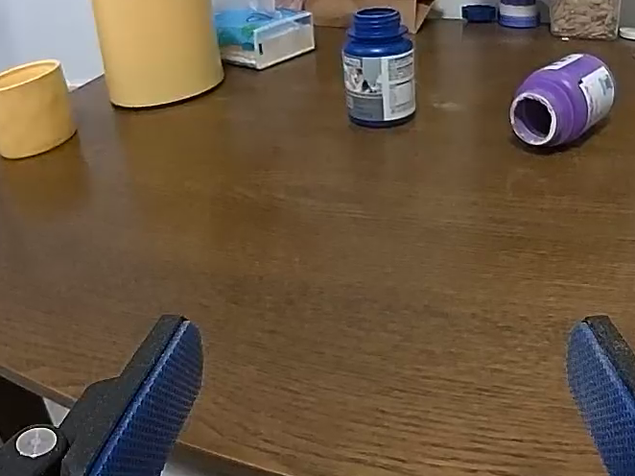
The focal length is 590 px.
Would a gripper nudging the yellow mug straight to the image's vertical midline push it left or right? -> right
If the purple jar @ (x=572, y=93) were moved halfway toward the yellow mug, would it then be left of the yellow mug in the camera's view? -> no
If I'm looking into the lens and want the blue jar @ (x=380, y=49) moved next to the purple jar @ (x=572, y=93), do I move it to my right or left? -> left
